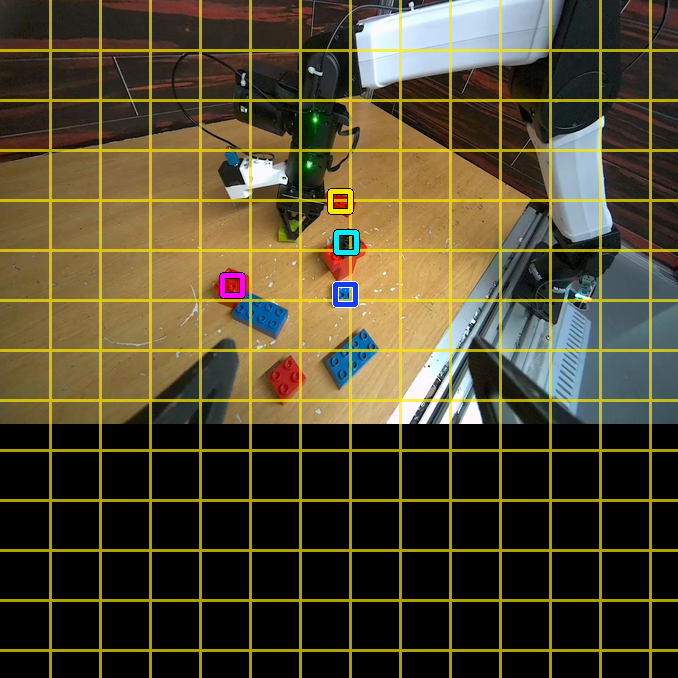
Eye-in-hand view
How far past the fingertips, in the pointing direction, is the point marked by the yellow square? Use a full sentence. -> Looking down the gripper's axis, the fingertips are behind the point marked by the yellow square by 37.7 centimetres.
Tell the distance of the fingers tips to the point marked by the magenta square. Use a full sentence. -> The point marked by the magenta square is located 26.0 centimetres from the end effector's fingertips.
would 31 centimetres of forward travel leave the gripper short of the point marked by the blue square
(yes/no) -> no
